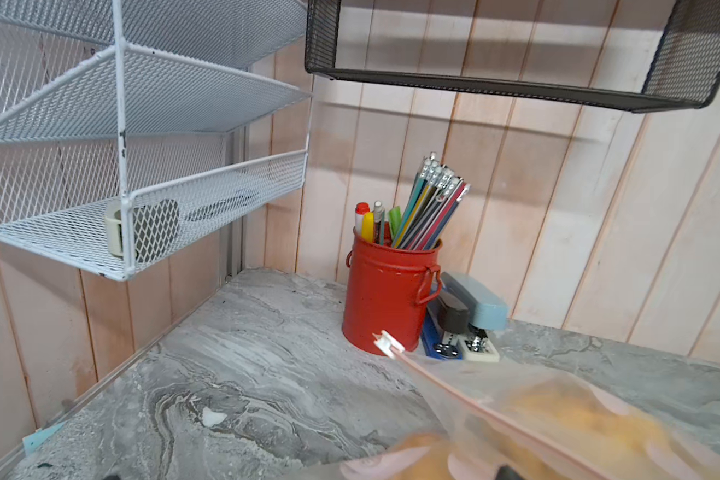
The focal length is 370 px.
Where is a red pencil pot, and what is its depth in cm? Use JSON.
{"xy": [392, 274], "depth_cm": 36.1}
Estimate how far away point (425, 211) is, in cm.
36.4
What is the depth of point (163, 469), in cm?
25.4
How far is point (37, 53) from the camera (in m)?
0.27
